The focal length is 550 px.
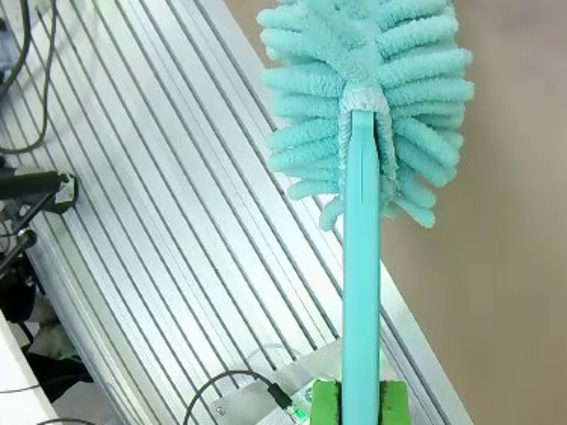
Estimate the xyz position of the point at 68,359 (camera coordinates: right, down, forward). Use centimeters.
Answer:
(-31.8, 20.9, 74.1)

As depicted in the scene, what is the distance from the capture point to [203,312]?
63.1 centimetres

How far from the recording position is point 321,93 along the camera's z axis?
16.5 centimetres

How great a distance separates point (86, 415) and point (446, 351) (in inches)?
21.60

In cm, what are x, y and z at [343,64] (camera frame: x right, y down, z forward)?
(1.8, -4.6, 16.4)

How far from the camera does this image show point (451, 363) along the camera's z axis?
37.8 cm

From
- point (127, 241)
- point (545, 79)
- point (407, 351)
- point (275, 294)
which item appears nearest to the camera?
point (545, 79)

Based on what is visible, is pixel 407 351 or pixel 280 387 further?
pixel 280 387

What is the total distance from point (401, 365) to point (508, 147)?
274 millimetres

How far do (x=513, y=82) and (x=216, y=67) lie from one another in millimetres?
341

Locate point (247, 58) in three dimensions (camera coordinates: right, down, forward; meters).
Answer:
(-0.040, -0.165, 0.569)

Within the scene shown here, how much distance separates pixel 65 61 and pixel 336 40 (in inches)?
24.11

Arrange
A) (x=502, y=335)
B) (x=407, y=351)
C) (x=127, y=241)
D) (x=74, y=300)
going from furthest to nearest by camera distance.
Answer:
1. (x=74, y=300)
2. (x=127, y=241)
3. (x=407, y=351)
4. (x=502, y=335)

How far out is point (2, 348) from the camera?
655 millimetres

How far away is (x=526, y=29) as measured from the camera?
32.8cm

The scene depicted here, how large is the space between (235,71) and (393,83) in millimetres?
439

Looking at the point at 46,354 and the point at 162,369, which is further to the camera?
the point at 46,354

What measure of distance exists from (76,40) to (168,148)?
0.213 metres

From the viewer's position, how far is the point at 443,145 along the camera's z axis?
6.53 inches

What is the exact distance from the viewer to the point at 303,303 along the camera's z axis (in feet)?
1.882

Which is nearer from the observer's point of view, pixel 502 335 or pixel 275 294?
pixel 502 335

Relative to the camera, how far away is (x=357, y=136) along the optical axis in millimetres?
145

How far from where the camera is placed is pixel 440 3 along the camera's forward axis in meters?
0.173
